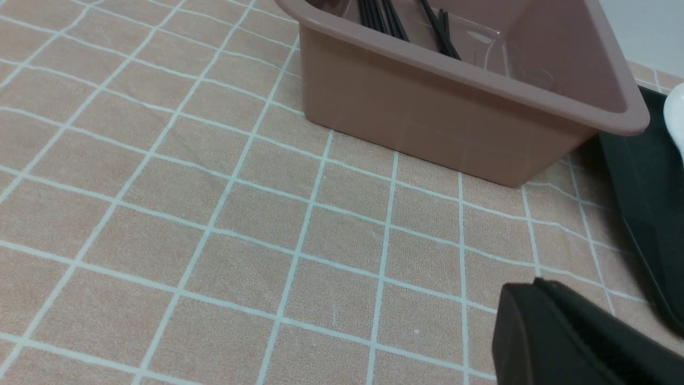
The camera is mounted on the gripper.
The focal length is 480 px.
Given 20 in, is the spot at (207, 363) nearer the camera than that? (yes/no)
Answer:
Yes
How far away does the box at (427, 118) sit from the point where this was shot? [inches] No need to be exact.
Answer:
12 in
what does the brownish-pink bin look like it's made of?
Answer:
smooth plastic
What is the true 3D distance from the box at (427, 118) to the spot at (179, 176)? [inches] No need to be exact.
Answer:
6 in
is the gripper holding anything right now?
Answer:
no, it doesn't seem to be holding anything.
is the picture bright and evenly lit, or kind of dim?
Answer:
kind of dim
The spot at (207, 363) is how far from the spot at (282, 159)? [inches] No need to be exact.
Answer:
5 in
